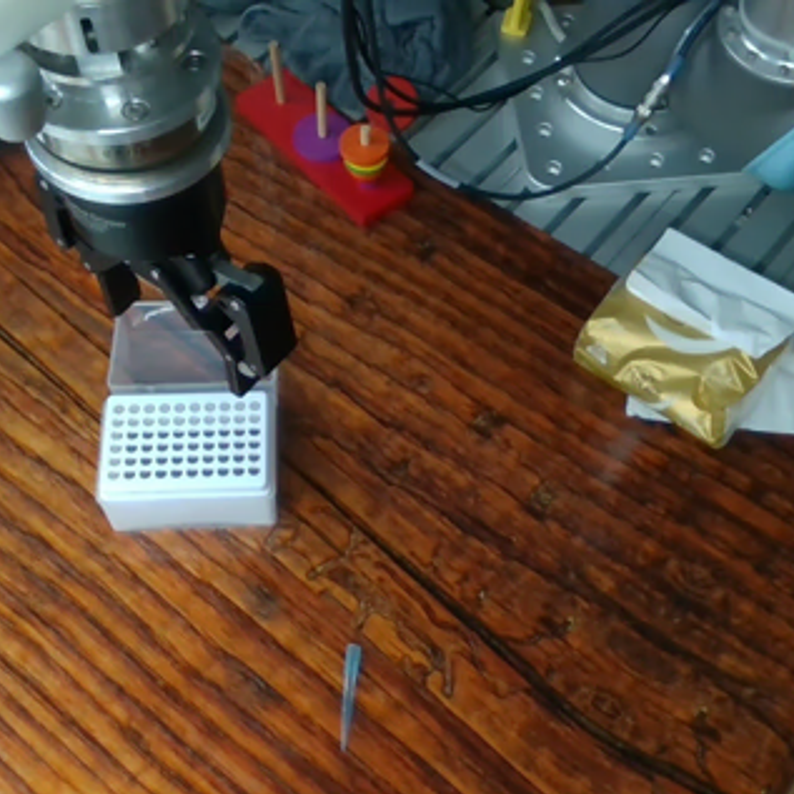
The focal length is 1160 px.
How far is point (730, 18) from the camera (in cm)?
84.8
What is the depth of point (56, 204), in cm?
59.1
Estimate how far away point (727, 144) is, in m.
0.907
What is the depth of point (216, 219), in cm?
54.0
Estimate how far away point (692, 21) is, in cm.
89.2
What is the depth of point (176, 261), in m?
0.552
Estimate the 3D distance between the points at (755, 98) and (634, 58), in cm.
12.3
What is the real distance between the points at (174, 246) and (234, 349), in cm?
7.3
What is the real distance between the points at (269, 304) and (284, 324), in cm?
1.9
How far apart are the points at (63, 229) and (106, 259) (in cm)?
3.9
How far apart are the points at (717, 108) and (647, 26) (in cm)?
8.9
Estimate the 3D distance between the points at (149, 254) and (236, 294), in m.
0.043
